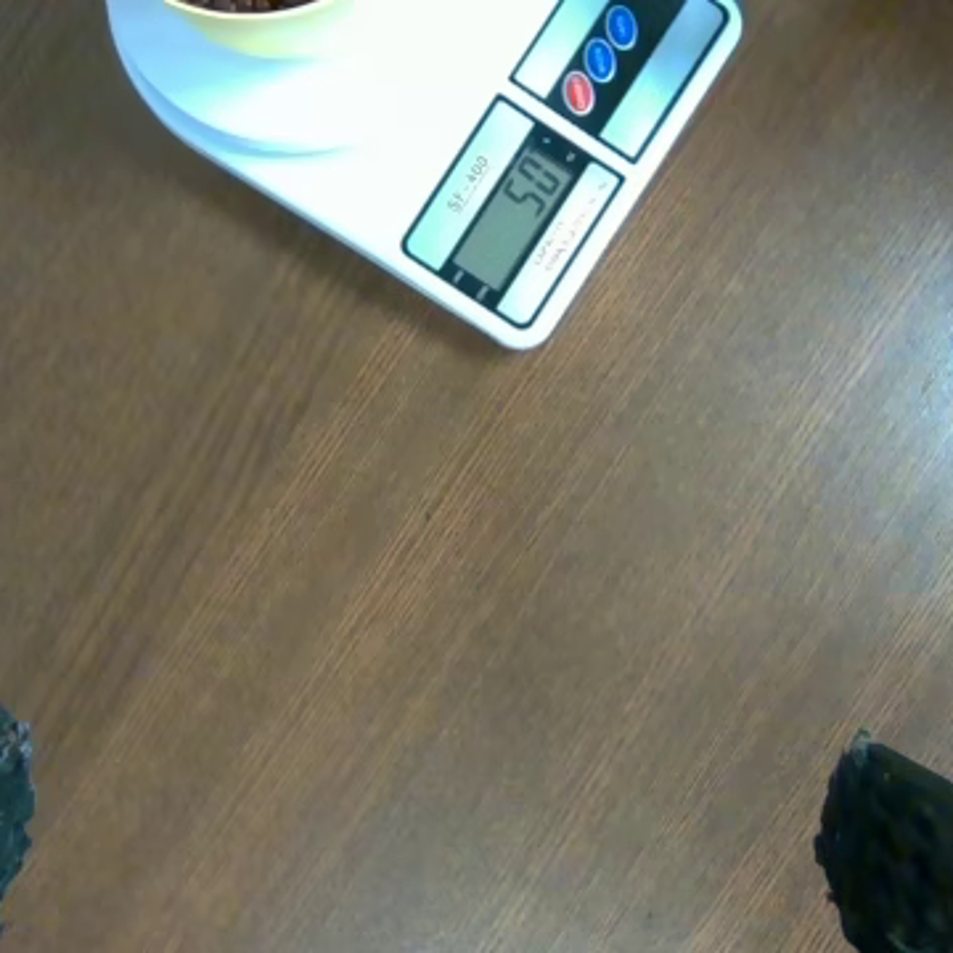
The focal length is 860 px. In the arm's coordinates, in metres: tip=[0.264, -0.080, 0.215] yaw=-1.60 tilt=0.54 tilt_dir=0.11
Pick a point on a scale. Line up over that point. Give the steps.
Scale: at (459, 141)
Spot straight below the gripper: (489, 613)
Gap right in the image ≈ -0.010 m
Gap up in the image ≈ 0.170 m
Image right, in the arm's axes = (cos(yaw), sin(yaw)) = (cos(-1.60), sin(-1.60)) = (-0.029, -1.000)
Image up, in the arm's axes = (-sin(yaw), cos(yaw)) = (1.000, -0.029)
Move = gap right × image right + gap up × image up = -0.010 × (-0.029, -1.000) + 0.170 × (1.000, -0.029) = (0.170, 0.005) m
Target = tip + move = (0.264, -0.080) + (0.170, 0.005) = (0.434, -0.075) m
Distance to move = √(0.170² + 0.005²) = 0.170 m
Lined up before the move (within 0.02 m)? 0.170 ≥ 0.02, so no
